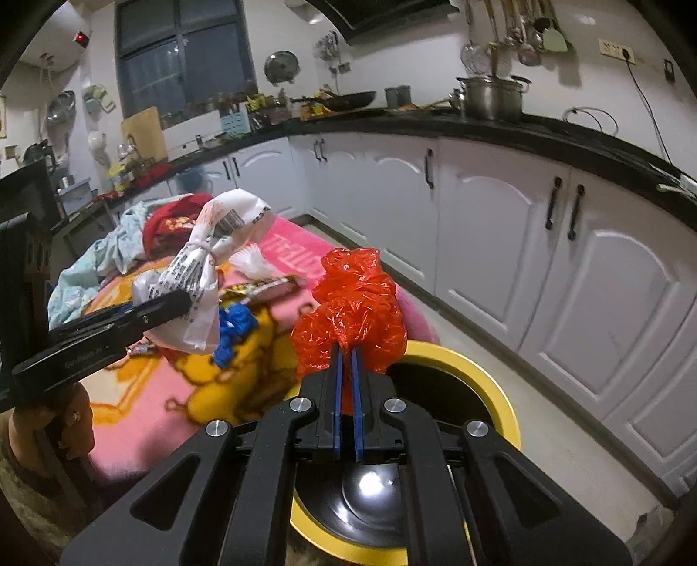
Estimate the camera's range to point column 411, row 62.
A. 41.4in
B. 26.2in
A

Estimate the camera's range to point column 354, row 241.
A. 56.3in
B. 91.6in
A

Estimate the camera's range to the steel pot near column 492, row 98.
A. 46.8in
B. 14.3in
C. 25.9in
C

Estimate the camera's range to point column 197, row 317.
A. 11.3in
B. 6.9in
B

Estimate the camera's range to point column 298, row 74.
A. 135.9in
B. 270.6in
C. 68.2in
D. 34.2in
C

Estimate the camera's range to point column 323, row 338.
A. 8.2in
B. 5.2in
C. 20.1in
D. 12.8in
B

